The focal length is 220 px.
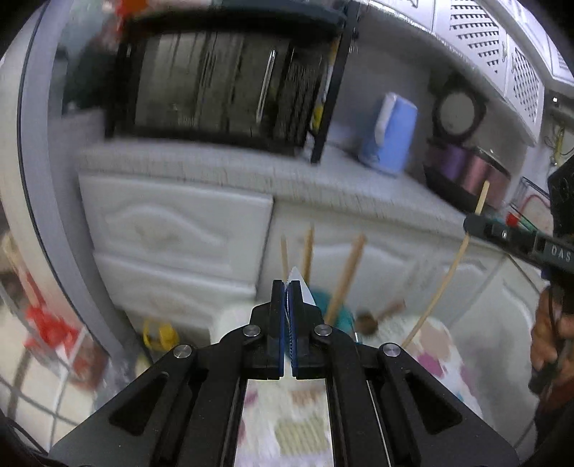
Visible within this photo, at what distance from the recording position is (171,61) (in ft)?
1.027

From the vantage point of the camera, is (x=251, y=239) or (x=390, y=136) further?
(x=390, y=136)

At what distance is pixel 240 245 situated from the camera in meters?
0.428

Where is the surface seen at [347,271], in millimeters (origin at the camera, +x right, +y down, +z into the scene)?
(89, 51, 296)

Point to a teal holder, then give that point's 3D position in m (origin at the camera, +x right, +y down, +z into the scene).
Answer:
(340, 315), at (0.085, 0.120, 0.308)

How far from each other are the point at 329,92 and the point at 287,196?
0.760 ft

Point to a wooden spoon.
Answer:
[373, 320]

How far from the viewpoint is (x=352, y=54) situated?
574mm

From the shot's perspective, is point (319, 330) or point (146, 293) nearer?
point (319, 330)

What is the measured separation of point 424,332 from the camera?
43.6cm

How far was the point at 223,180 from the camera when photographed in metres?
0.356

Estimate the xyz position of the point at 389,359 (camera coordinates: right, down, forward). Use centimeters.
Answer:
(3.7, 4.3, 6.1)

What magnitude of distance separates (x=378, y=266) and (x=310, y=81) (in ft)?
1.444

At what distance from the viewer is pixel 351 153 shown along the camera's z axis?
76.2 centimetres

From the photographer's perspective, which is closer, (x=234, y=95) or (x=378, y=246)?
(x=234, y=95)

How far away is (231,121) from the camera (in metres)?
0.399

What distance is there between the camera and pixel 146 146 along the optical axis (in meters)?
0.371

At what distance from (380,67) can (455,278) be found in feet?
2.610

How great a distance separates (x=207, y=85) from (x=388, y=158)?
51.8 cm
